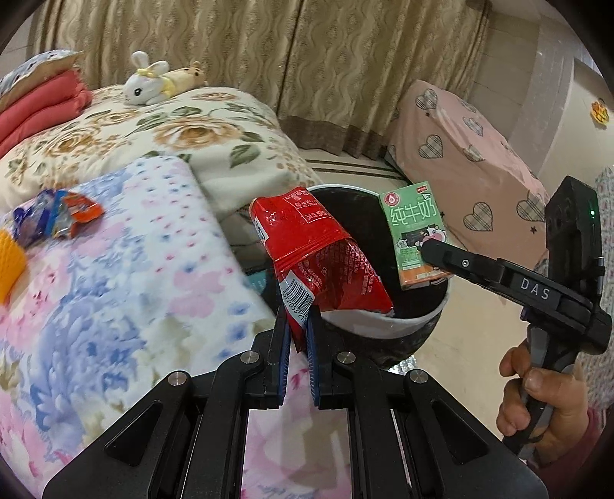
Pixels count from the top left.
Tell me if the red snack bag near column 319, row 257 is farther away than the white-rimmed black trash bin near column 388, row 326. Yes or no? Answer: no
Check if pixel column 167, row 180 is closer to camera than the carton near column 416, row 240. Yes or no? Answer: no
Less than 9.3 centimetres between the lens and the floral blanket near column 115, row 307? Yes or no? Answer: no
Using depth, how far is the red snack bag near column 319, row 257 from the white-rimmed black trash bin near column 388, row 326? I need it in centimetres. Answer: around 10.8 centimetres
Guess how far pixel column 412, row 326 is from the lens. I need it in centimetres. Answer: around 17.7 centimetres
